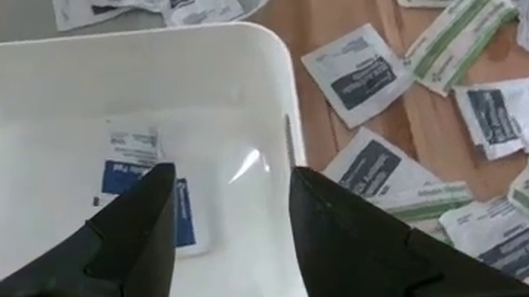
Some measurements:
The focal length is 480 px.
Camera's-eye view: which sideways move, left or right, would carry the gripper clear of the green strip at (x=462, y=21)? left
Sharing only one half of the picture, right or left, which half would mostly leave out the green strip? left
